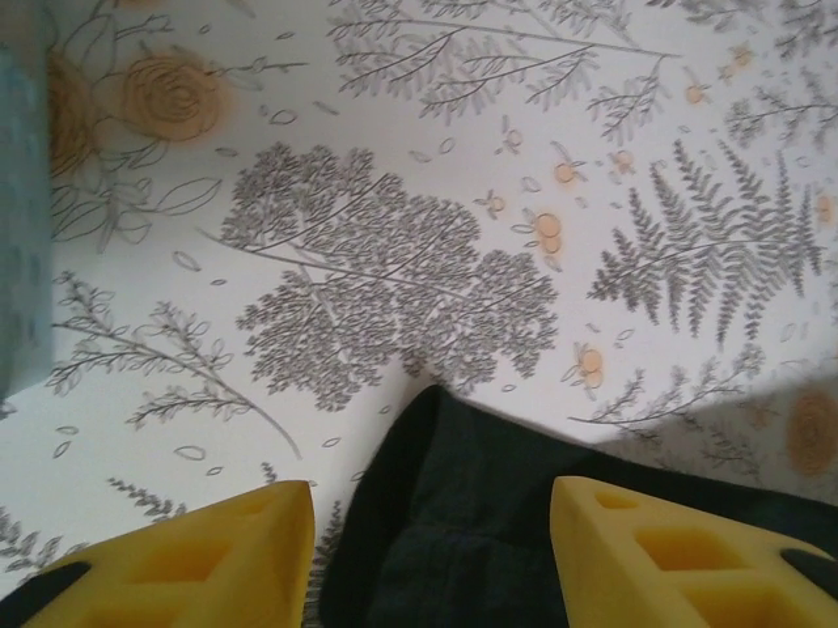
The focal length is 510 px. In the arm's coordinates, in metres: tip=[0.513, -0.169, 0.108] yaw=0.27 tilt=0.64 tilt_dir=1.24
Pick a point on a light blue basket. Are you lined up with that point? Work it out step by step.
Light blue basket: at (24, 153)
Spot straight below the gripper: (331, 432)
Offset right in the picture ≈ -0.079 m
Offset up in the picture ≈ 0.074 m
Picture right, in the arm's axes = (cos(yaw), sin(yaw)) = (cos(0.27), sin(0.27)) = (0.964, 0.267)
Picture up, in the arm's axes = (-sin(yaw), cos(yaw)) = (-0.267, 0.964)
Move = offset right × picture right + offset up × picture up = -0.079 × (0.964, 0.267) + 0.074 × (-0.267, 0.964) = (-0.096, 0.050) m
Goal = tip + move = (0.513, -0.169) + (-0.096, 0.050) = (0.417, -0.119) m
Length of the move = √((-0.096)² + 0.050²) = 0.108 m
Lined up (within 0.02 m)? 0.108 ≥ 0.02, so no
